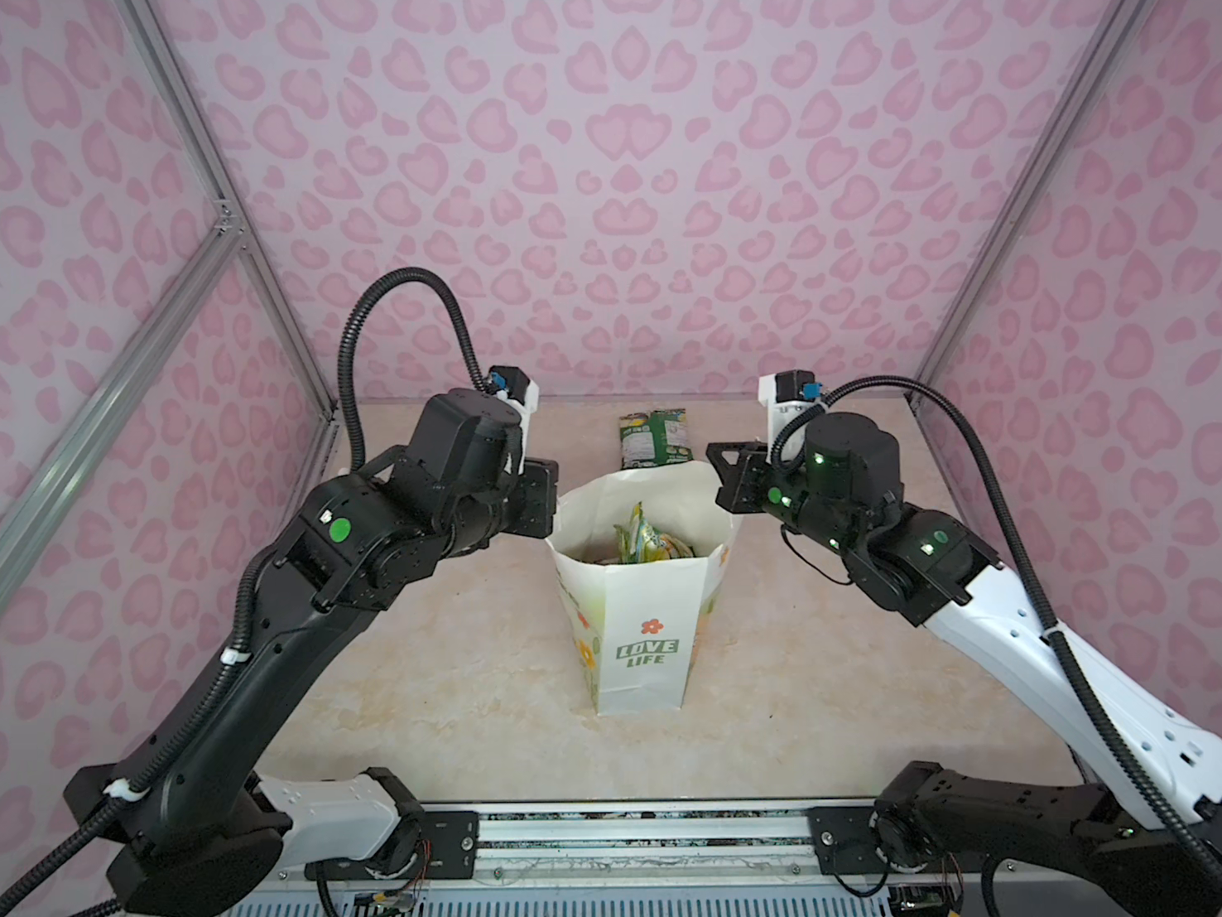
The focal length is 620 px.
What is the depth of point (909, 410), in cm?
123.1
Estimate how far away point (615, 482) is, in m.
0.745
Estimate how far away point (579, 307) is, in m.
1.106
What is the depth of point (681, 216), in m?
0.986
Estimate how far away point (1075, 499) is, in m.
0.894
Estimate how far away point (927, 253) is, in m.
1.035
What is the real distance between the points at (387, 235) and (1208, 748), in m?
1.083
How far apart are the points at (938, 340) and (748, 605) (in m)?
0.639
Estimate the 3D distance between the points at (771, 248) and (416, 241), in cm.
58.2
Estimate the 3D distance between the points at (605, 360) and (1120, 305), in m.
0.770
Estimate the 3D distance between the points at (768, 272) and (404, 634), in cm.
83.5
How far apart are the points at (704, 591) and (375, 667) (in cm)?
50.8
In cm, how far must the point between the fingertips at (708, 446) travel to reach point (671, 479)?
7.8
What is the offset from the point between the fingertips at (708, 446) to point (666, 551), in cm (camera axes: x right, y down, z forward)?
-3.9, 12.9, 7.1
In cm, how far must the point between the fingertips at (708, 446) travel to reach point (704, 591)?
16.0
